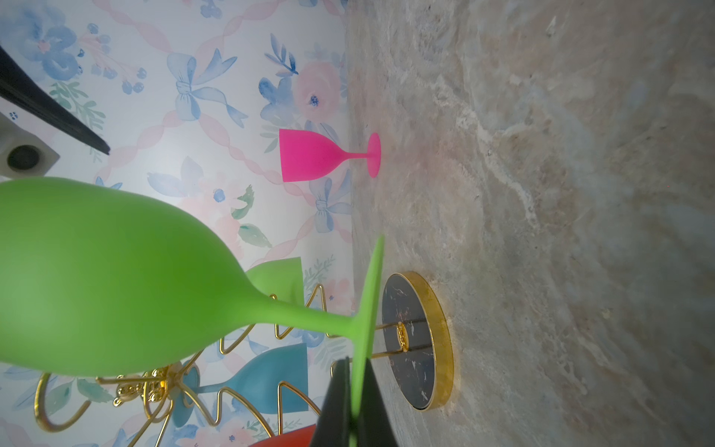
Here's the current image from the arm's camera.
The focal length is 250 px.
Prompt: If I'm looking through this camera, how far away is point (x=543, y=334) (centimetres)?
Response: 16.2 cm

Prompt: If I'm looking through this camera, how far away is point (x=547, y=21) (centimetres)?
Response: 15.1 cm

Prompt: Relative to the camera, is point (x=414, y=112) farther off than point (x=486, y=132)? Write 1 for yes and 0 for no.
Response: 1

